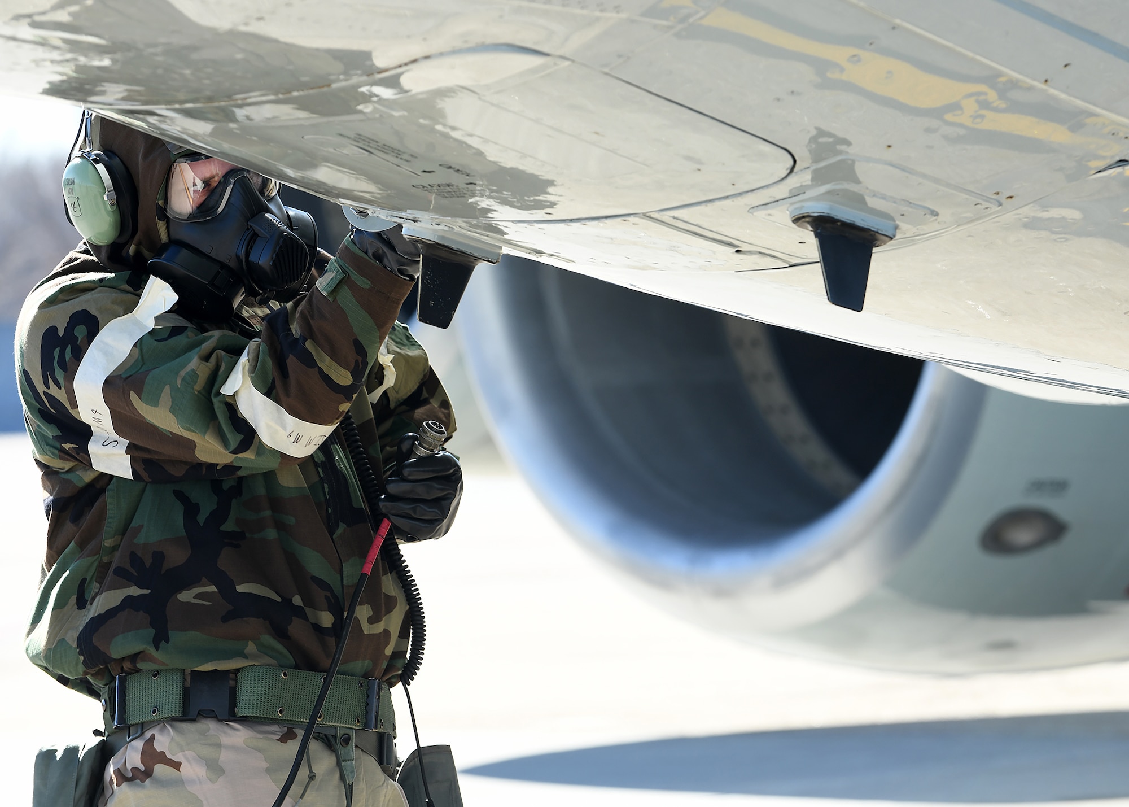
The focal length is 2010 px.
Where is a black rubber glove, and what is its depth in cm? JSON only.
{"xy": [422, 493], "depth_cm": 206.6}
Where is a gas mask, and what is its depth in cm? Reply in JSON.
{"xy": [230, 239], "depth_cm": 200.4}
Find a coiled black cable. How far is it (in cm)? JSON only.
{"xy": [388, 549], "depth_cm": 209.5}
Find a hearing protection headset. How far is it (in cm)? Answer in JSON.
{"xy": [98, 193], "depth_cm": 198.0}
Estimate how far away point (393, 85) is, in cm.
143.4
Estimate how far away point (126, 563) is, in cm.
195.9
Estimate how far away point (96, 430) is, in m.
1.93
